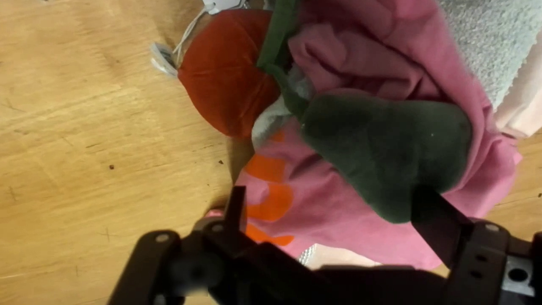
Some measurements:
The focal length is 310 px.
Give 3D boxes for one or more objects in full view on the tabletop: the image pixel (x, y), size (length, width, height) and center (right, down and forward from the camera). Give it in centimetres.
orange plush ball: [218, 71], [7.1, 5.3, 6.3], [-2.4, -5.9, 20.0] cm

